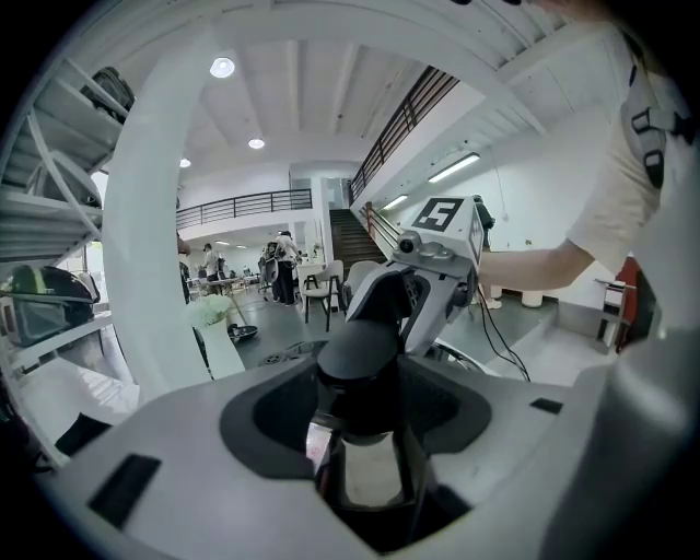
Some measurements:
(1) Does the camera see the dark knob @ (366,351) at a greater distance than the surface at (448,300)?
Solution: no
(2) What is the distance between the dark knob @ (366,351) and the surface at (247,165), measured point to point?
Solution: about 7.21 m
(3) Report the depth value at the surface at (394,191).
Solution: about 4.09 m
(4) What's the depth to the surface at (443,307)?
Solution: about 0.14 m
(5) Estimate how far the surface at (275,294) lies from the surface at (443,307) in the physical scene.
Solution: about 3.57 m
(6) I want to know how far the surface at (247,165) is from the camera.
Solution: about 4.66 m
(7) Measure the straight-line distance from the surface at (394,191) to the surface at (277,200).
Solution: about 4.03 m
(8) how far away is the surface at (277,200) from the camera in this shot
Solution: about 5.29 m
